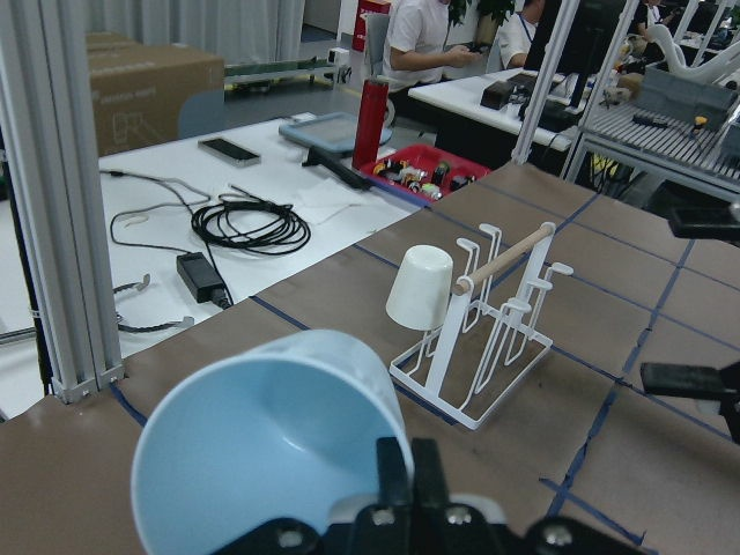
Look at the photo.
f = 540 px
<question>Estimate the distance that separates the surface at x=283, y=259 and the surface at x=441, y=520.</question>
<answer>0.914 m</answer>
<question>Estimate the distance that separates the surface at x=700, y=493 and the surface at x=95, y=169.</question>
<answer>0.712 m</answer>
<question>Estimate the distance that separates the surface at x=474, y=180 and the surface at x=269, y=187.</question>
<answer>0.526 m</answer>
<question>how far away is the surface at x=283, y=259 from the camera in this shot</question>
<answer>1.004 m</answer>
